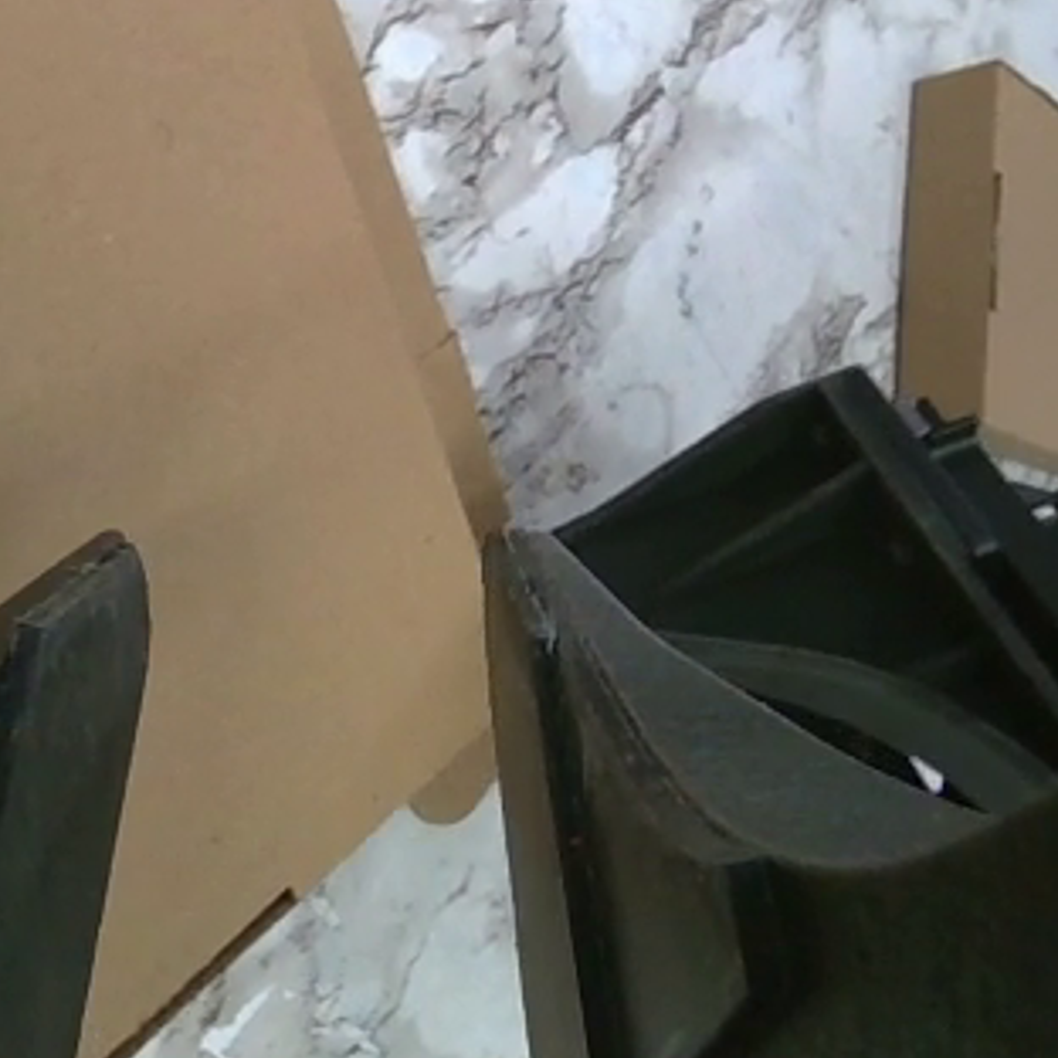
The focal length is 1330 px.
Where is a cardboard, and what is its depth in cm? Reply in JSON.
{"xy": [1039, 242], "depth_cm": 49.0}
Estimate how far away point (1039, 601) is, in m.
0.225
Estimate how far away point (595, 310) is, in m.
0.362
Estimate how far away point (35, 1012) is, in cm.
9.6
